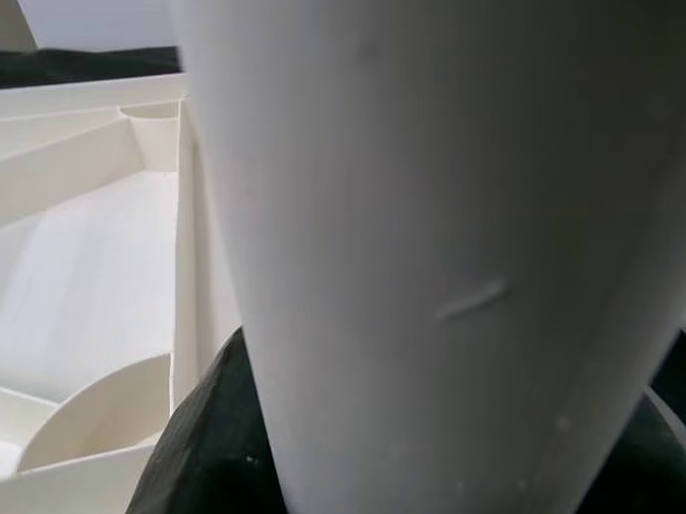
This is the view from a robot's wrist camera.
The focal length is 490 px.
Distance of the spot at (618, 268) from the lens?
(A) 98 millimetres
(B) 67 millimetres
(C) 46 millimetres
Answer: (C)
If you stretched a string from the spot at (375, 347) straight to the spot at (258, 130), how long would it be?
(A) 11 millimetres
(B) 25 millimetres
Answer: (B)
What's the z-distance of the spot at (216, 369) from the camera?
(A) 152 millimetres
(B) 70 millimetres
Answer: (B)
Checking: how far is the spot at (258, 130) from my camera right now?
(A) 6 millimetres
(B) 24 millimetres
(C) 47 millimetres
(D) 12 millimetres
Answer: (C)
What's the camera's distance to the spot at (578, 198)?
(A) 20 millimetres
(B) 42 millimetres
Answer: (B)
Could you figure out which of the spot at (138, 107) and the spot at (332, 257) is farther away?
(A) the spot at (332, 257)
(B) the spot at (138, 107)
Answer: (B)
